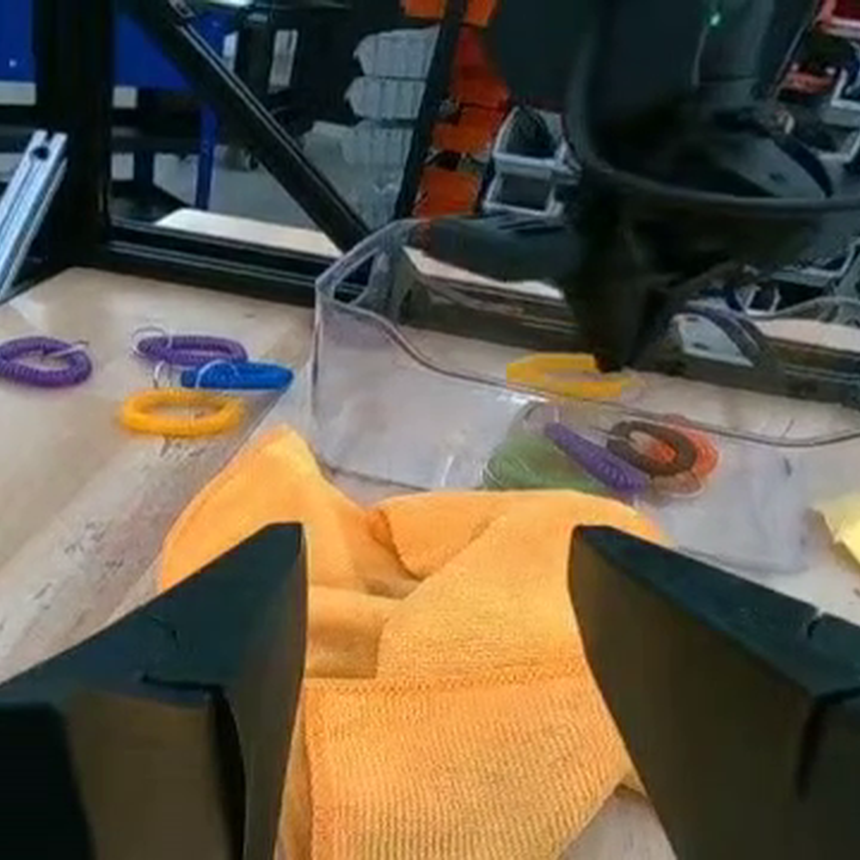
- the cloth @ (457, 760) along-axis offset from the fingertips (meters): 0.089
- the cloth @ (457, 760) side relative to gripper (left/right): right
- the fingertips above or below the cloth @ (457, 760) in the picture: above
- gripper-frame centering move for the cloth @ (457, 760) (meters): right 0.022 / down 0.121
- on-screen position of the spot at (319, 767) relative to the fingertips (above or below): below
